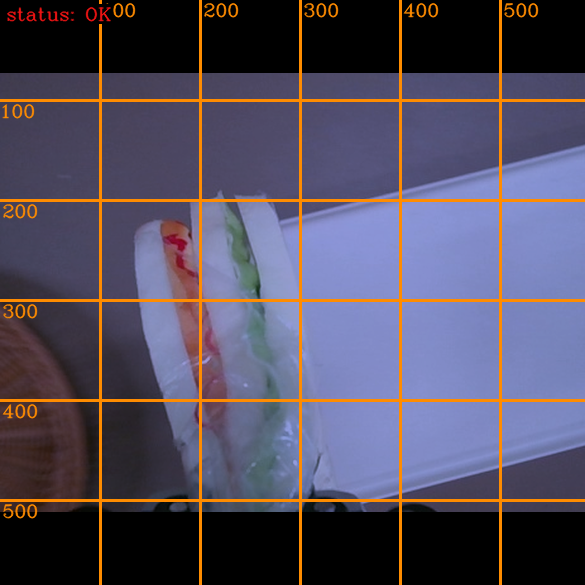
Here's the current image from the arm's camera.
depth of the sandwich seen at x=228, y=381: 0.135 m
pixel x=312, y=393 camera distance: 0.138 m
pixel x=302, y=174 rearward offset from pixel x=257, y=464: 0.310 m
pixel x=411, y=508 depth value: 0.112 m
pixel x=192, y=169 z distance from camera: 0.429 m
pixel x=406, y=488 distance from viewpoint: 0.445 m
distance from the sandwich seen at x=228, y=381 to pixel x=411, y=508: 0.057 m
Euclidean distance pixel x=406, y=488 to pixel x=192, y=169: 0.345 m
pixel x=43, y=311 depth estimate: 0.431 m
